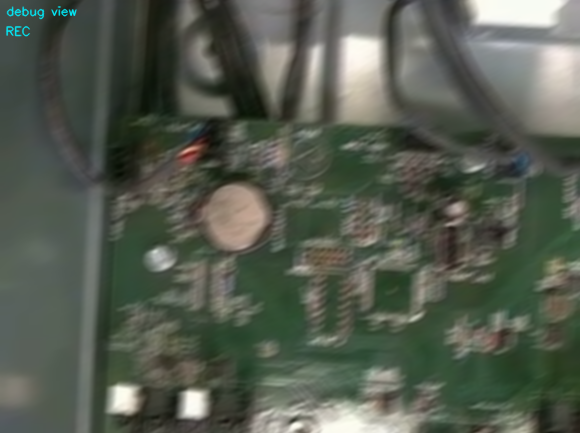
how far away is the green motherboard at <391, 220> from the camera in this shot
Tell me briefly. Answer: From the viewpoint of this photo, the green motherboard at <391, 220> is 8.2 inches away.
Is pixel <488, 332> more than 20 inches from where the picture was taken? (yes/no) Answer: No
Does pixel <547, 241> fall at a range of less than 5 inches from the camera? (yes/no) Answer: No
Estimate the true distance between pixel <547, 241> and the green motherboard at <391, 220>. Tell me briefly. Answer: Pixel <547, 241> and the green motherboard at <391, 220> sit about 1.9 inches from each other.
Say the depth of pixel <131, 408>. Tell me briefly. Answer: Measured from the camera, pixel <131, 408> is 7.9 inches away.
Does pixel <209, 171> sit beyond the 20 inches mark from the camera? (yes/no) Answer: No
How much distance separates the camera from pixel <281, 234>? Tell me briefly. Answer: In this image, the depth of pixel <281, 234> is roughly 8.4 inches.
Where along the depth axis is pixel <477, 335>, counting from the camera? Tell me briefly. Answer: From the lens, pixel <477, 335> is about 8.0 inches away.
